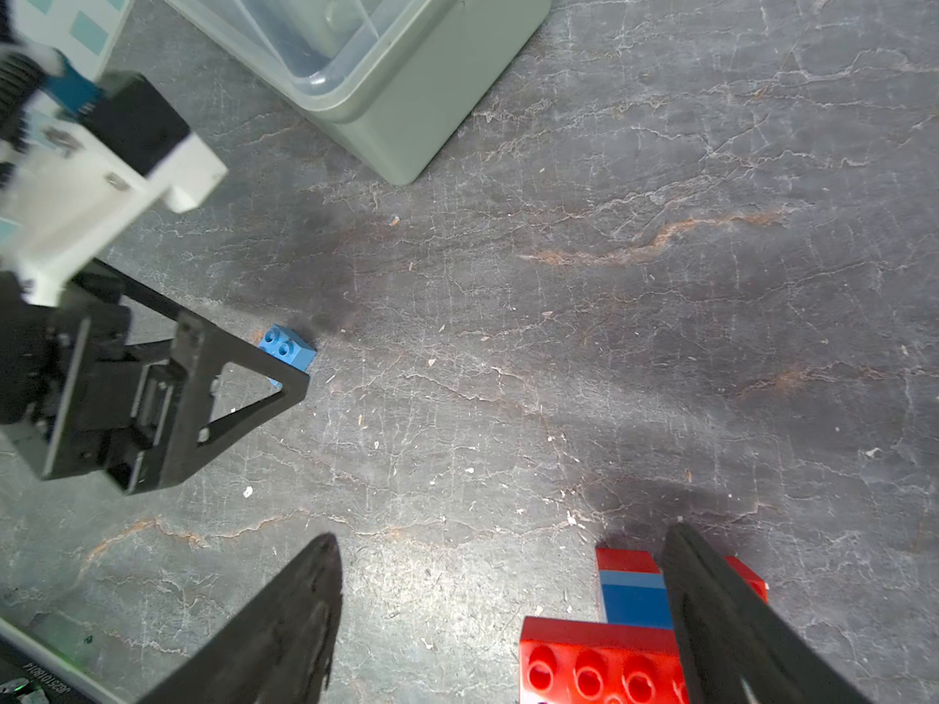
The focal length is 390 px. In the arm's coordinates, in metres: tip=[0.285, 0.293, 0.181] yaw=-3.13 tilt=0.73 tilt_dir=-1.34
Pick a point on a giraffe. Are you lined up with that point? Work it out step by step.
Giraffe: at (601, 658)
Spot straight below the gripper: (549, 493)
Error right in the image ≈ 0.026 m
Error up in the image ≈ -0.039 m
Image right, in the arm's axes = (cos(yaw), sin(yaw)) = (cos(-3.13), sin(-3.13)) = (-1.000, -0.012)
Image up, in the arm's axes = (-sin(yaw), cos(yaw)) = (0.012, -1.000)
Move = error right * image right + error up * image up = 0.026 * (-1.000, -0.012) + (-0.039) * (0.012, -1.000) = (-0.026, 0.039) m
Target = tip + move = (0.285, 0.293) + (-0.026, 0.039) = (0.259, 0.332) m
Length of the move = sqrt((-0.026)^2 + 0.039^2) = 0.047 m
Lined up (within 0.02 m)? 0.047 >= 0.02, so no
